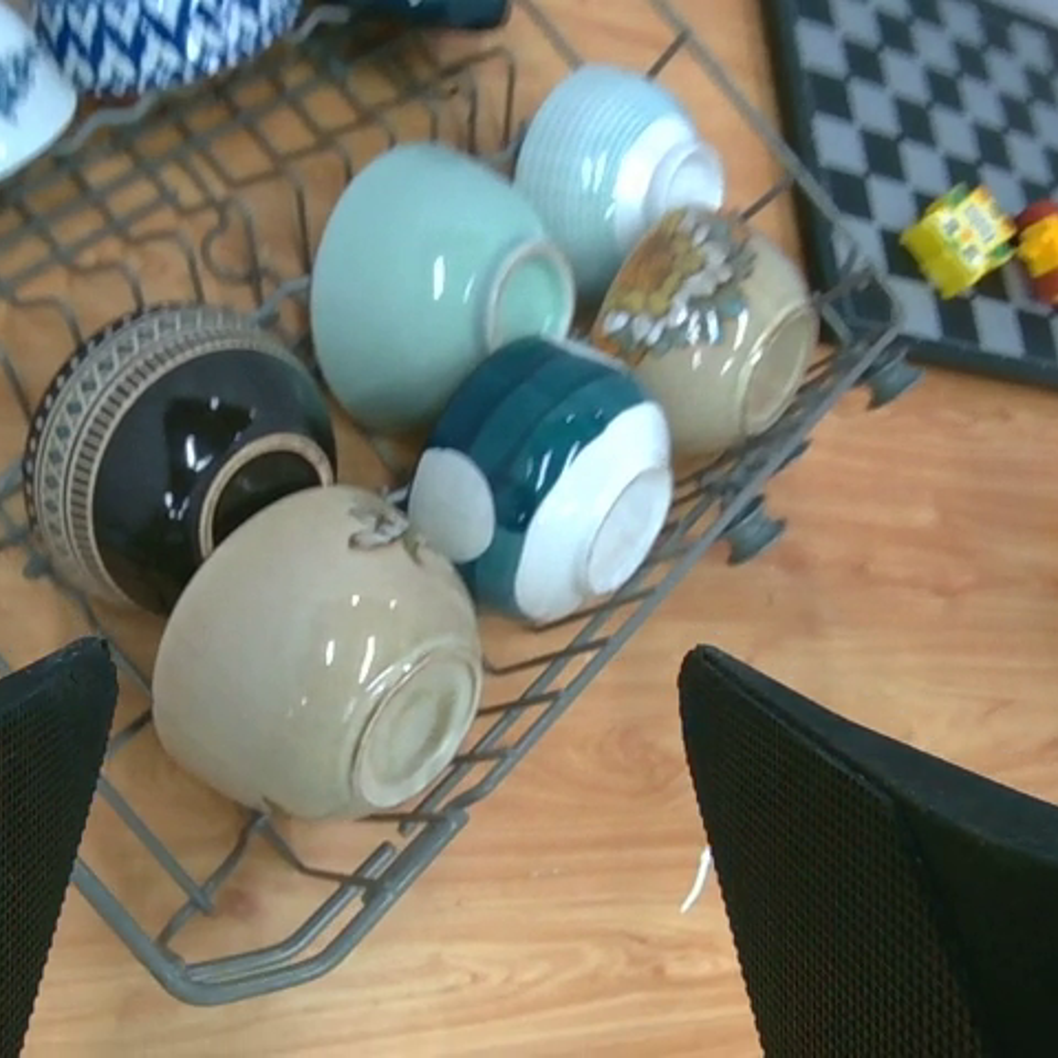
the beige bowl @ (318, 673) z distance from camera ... 277 mm
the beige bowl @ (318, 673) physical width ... 102 mm
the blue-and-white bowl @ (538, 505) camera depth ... 328 mm
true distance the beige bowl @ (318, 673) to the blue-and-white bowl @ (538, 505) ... 101 mm
